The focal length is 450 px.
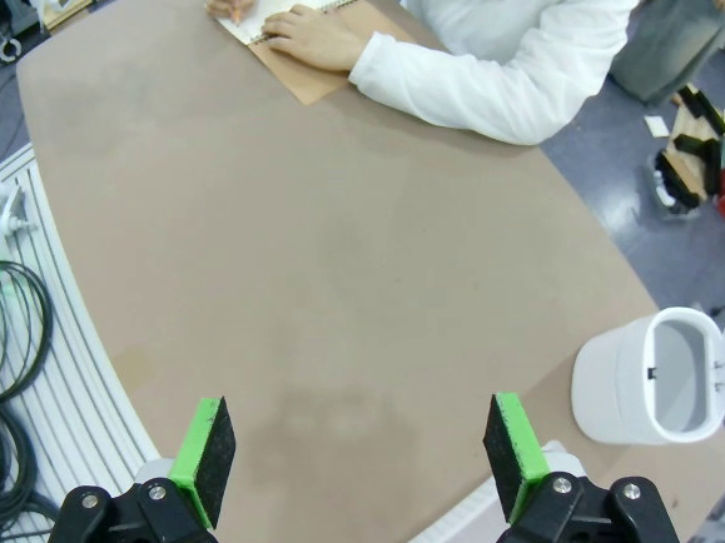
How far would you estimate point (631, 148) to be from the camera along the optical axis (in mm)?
1788

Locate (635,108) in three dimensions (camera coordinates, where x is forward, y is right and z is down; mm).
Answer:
(1884, 1358, -821)

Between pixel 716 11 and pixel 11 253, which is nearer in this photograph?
pixel 11 253

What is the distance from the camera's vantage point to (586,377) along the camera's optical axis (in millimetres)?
446

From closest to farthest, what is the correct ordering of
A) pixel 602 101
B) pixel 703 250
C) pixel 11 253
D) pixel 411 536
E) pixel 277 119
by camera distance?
1. pixel 411 536
2. pixel 277 119
3. pixel 11 253
4. pixel 703 250
5. pixel 602 101

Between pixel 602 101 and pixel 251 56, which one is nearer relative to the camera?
pixel 251 56

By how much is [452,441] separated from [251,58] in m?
0.56

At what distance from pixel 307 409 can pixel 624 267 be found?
1.434 feet

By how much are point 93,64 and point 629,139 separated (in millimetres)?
2089

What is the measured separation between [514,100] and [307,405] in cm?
42.4

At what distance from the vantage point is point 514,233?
530mm

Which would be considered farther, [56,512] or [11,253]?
[11,253]

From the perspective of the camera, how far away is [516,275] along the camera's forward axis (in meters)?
0.51

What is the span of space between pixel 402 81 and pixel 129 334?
0.43 meters

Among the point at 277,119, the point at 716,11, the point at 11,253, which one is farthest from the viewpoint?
the point at 716,11

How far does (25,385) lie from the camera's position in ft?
1.77

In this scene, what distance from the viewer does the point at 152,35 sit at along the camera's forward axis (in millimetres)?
585

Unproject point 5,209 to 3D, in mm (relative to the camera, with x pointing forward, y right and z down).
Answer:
(588, -595, -106)

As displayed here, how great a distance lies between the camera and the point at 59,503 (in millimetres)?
493

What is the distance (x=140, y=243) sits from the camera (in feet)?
1.58

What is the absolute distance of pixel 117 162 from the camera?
0.51 meters

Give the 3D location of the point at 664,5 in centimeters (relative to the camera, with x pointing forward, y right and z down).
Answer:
(143.0, 131.8, -117.6)

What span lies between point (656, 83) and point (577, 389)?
6.722 ft
